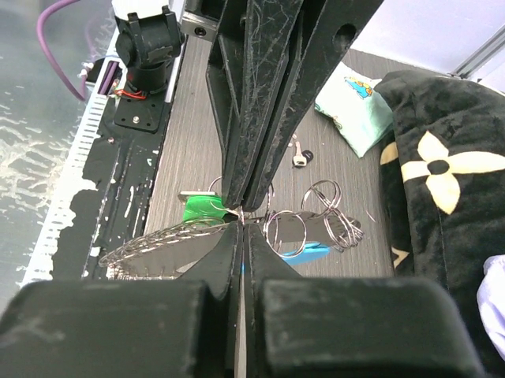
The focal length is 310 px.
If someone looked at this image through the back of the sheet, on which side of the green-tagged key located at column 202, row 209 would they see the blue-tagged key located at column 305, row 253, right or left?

left

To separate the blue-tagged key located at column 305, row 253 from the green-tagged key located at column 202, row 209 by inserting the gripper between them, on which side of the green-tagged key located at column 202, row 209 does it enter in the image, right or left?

right

